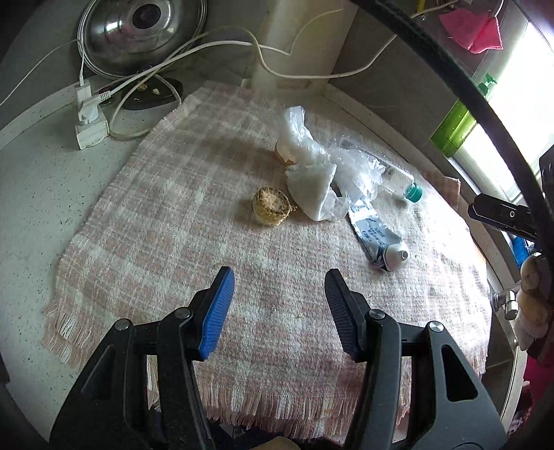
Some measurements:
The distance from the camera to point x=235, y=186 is 9.2 inches.
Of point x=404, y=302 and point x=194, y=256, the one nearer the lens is point x=194, y=256.
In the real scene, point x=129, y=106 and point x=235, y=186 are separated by 10.8 inches, point to point.
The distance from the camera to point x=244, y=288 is 6.9 inches.
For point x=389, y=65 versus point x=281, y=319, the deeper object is point x=389, y=65.
